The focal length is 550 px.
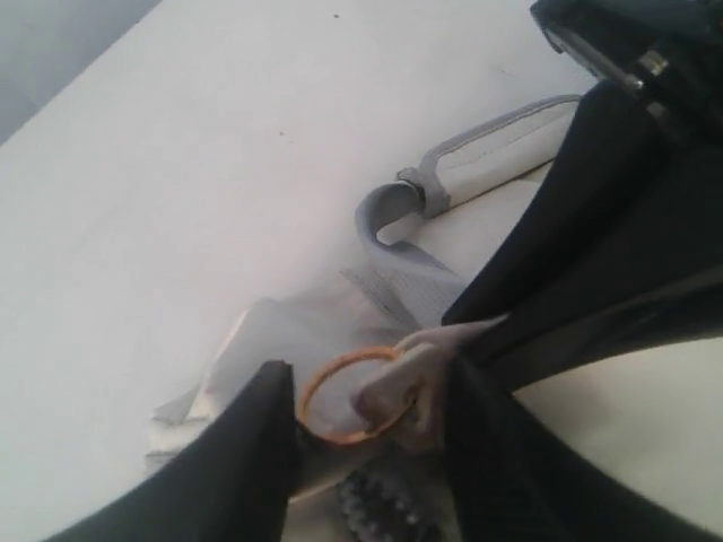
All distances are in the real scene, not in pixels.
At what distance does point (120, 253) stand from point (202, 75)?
132 millimetres

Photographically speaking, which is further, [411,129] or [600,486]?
[411,129]

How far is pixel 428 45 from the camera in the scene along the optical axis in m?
0.367

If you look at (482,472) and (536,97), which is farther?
(536,97)

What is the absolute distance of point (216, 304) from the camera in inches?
11.60

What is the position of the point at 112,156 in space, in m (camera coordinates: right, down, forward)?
(-0.151, -0.055, 0.342)

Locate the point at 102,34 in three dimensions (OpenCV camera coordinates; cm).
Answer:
(-18.6, -15.3, 40.5)

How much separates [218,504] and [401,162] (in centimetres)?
27.6

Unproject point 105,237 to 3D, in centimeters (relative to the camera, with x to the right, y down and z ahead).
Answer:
(-14.4, -0.5, 31.8)

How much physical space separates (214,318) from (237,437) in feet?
0.707

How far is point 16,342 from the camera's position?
29.7 centimetres

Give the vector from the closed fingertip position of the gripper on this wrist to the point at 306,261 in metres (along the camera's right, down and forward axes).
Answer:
(-0.031, -0.023, 0.183)

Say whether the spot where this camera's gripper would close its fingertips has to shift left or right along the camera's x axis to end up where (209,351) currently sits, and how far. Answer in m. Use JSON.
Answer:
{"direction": "left", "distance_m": 0.078}

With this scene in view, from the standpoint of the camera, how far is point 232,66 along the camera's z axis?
369mm

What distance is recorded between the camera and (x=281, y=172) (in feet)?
1.080

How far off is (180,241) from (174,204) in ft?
0.080

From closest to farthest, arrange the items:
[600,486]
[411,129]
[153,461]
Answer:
1. [600,486]
2. [153,461]
3. [411,129]

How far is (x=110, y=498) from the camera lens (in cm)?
25.7

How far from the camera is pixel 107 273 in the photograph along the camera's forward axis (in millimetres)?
309

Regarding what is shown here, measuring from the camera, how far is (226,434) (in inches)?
3.35

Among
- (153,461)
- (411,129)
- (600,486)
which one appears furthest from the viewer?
(411,129)

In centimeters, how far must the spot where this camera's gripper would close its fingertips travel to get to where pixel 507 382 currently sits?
3.1

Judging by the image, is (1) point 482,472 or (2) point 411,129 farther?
(2) point 411,129

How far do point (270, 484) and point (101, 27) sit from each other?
404 mm

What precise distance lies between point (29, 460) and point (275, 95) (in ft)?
0.789

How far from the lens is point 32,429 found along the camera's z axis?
276 mm

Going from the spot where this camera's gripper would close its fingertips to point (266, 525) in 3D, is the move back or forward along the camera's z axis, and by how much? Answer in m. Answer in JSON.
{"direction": "back", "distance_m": 0.031}
